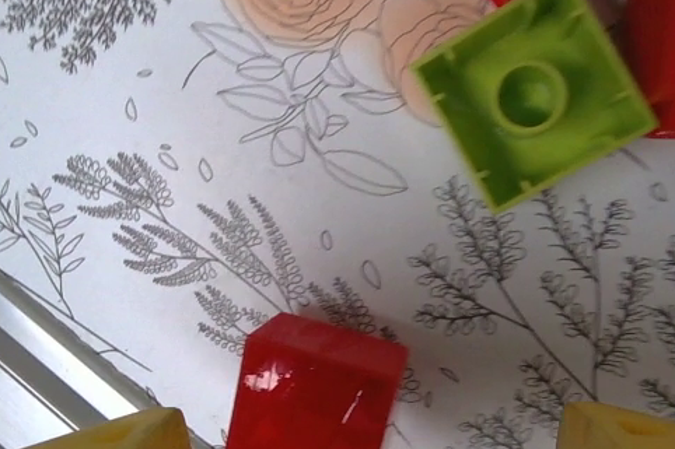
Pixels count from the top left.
- Which piece, right or left, would the small red plastic brick located at x=317, y=382 land in if the picture were sliced top to bottom at a point between the green lego located at x=535, y=95 and the small red plastic brick located at x=317, y=382?
- left
- If the camera had to dodge the green lego located at x=535, y=95, which way should it dodge, left or right?
- left
